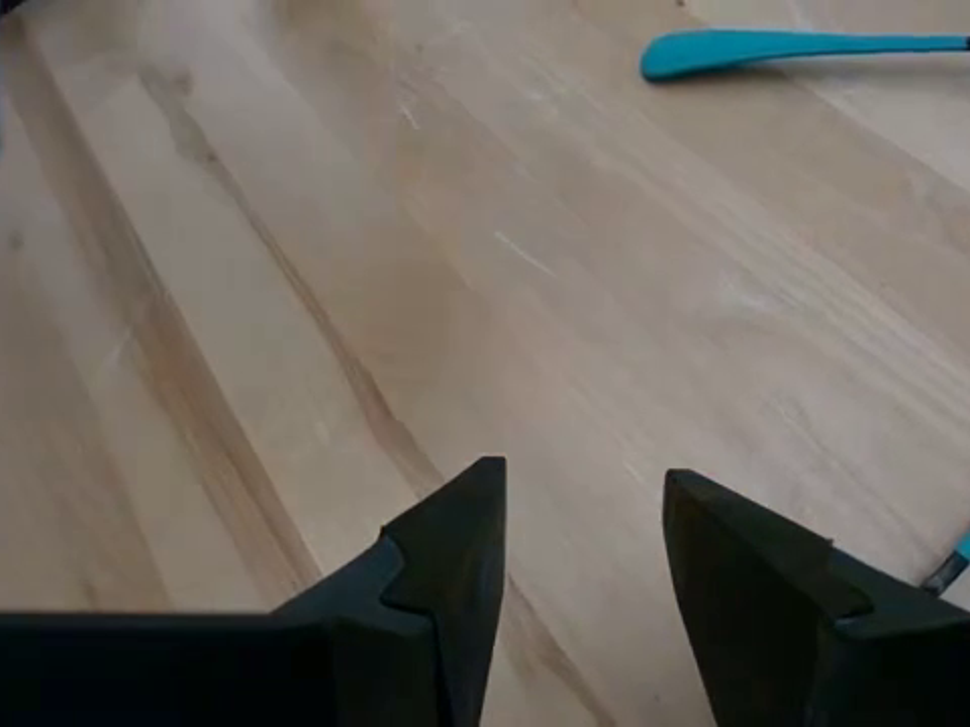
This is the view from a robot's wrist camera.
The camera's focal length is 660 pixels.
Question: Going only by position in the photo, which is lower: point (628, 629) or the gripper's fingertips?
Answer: point (628, 629)

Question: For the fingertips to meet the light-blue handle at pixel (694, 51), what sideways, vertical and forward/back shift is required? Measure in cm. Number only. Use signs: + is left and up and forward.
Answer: -5.1, 8.1, 17.6

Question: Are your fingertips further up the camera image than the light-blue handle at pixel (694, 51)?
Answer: no

